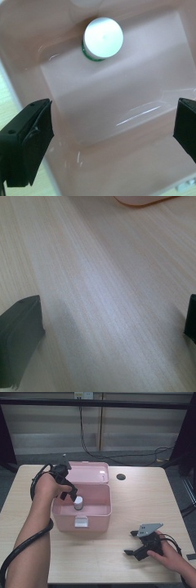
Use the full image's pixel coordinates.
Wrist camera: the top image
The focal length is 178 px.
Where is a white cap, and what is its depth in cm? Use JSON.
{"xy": [103, 38], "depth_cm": 18.1}
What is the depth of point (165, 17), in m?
0.243
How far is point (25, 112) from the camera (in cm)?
8.1
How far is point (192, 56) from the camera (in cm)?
25.5
